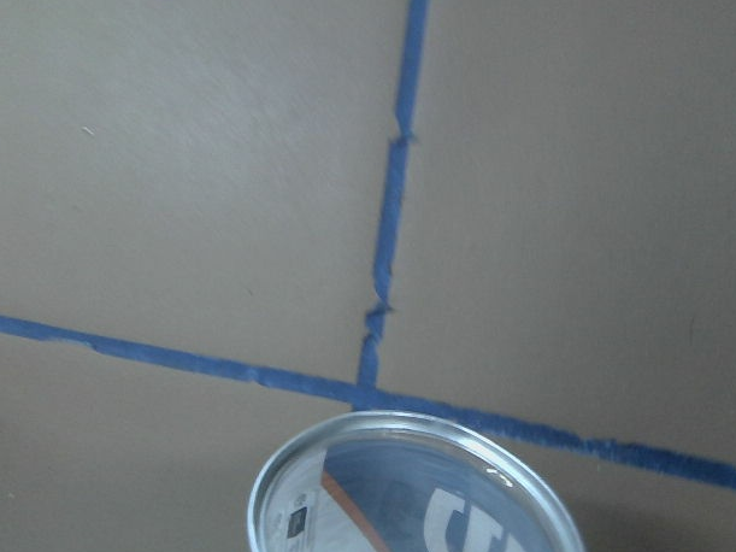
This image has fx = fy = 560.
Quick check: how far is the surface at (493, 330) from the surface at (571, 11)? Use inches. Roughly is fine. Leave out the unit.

6

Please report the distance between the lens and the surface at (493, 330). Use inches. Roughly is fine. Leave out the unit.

10

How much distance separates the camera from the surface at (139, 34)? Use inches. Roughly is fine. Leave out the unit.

13

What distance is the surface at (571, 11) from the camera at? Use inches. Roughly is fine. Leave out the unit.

10

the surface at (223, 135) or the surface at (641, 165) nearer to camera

surface at (641, 165)

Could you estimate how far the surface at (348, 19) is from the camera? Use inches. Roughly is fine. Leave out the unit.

11

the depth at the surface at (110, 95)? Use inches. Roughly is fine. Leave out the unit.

13

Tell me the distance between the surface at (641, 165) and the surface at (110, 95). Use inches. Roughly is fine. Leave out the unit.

11

